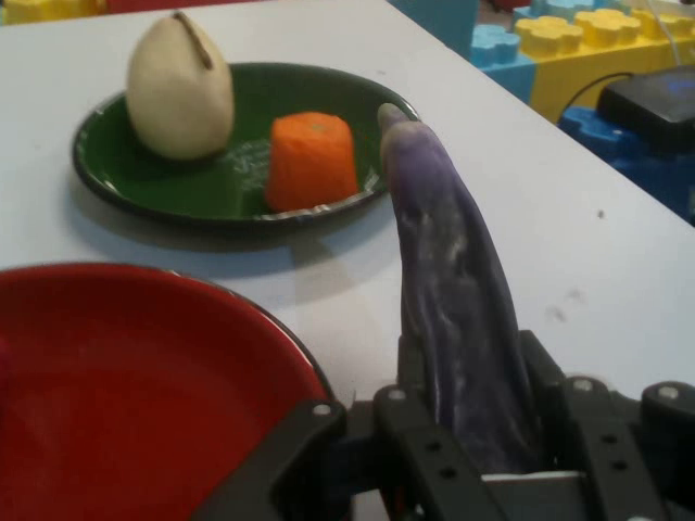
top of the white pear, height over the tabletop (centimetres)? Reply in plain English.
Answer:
Its top is 9 cm up.
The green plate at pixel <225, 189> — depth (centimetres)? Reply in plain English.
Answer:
Maybe 42 cm.
